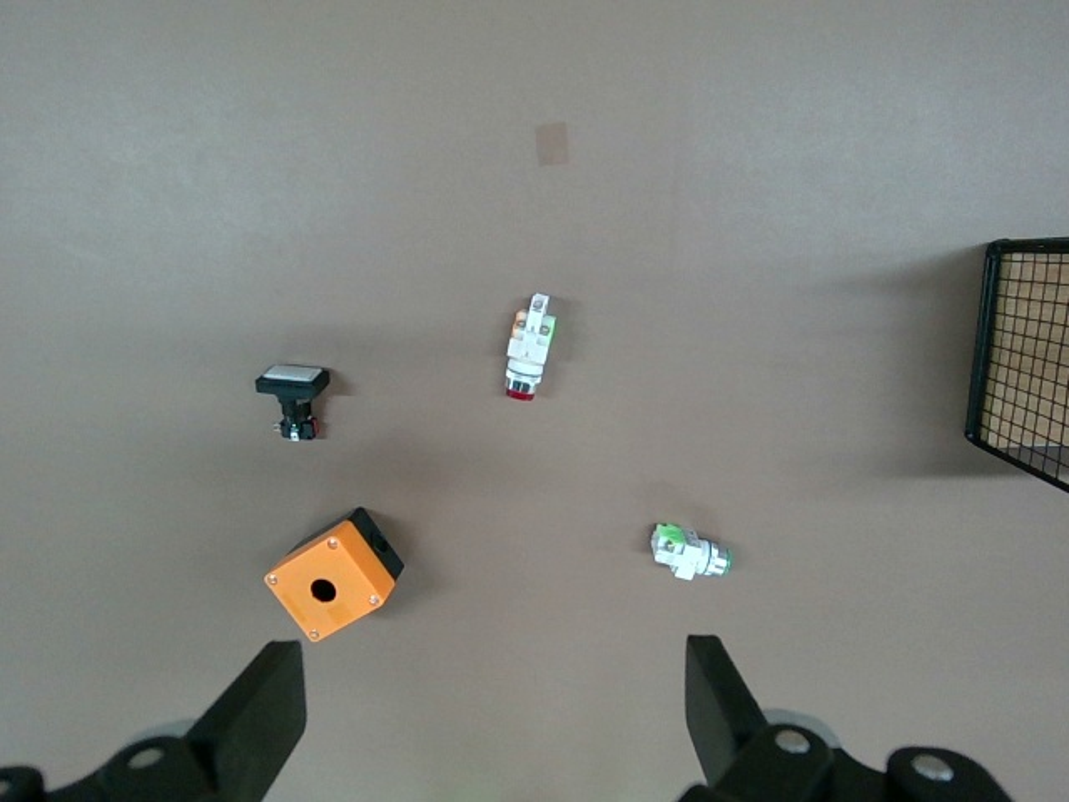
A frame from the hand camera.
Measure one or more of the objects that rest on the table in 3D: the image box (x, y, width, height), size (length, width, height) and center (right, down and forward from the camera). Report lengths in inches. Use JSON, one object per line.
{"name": "white cylindrical connector", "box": [506, 294, 49, 107], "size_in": [3.3, 1.2, 1.3], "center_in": [-0.1, -1.7, 20.1]}
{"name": "white cylindrical connector", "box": [651, 523, 81, 57], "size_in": [2.6, 1.2, 1.4], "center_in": [5.1, 4.9, 21.2]}
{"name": "black plastic part", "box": [349, 508, 55, 72], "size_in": [2.6, 0.5, 0.7], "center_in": [-5.4, 4.9, 22.5]}

